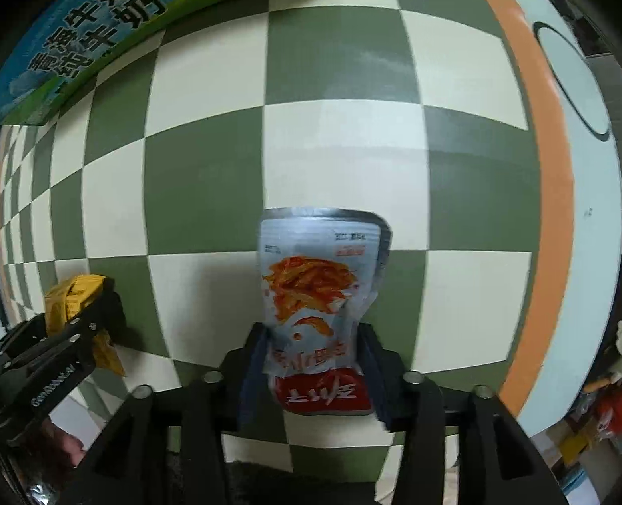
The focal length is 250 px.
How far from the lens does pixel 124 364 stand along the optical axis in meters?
0.166

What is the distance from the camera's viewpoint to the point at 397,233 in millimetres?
116

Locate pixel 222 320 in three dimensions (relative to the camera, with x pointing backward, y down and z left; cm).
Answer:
(-13.8, 4.1, 5.4)

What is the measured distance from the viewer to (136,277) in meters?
0.138

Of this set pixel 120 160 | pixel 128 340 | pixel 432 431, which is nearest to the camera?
pixel 432 431

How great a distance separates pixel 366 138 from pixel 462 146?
0.053 metres

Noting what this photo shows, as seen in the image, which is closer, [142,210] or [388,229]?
[388,229]

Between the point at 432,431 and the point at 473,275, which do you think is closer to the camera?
the point at 432,431

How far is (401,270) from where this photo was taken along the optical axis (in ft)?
0.396

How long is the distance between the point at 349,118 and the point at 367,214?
0.163ft

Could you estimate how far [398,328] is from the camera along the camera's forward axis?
5.03 inches

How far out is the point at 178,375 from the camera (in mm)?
156

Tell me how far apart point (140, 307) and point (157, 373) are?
0.066m

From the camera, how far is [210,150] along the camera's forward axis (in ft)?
0.380

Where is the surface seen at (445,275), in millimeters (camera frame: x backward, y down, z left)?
(-117, 11, -72)

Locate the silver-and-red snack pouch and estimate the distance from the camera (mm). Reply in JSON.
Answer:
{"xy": [317, 310], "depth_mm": 106}

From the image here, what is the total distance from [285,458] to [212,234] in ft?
0.684

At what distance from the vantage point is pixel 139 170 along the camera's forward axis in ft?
0.400
